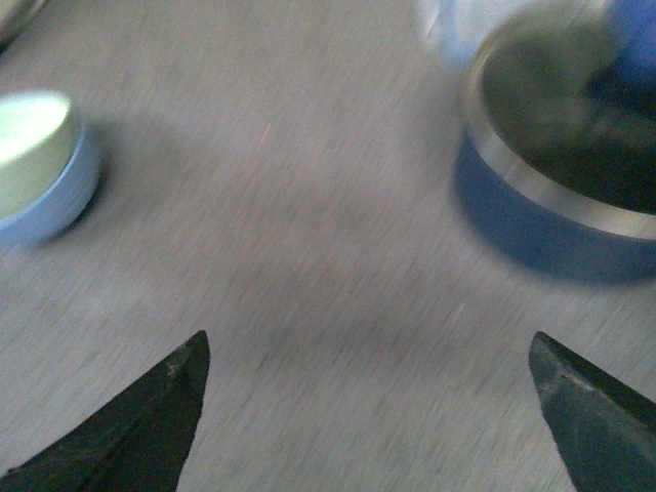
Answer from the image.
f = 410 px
* **the blue bowl at (37, 222) left/right of gripper:** left
* **jaw tips to the blue bowl at (37, 222) forward along the gripper's pointing direction:** 185 millimetres
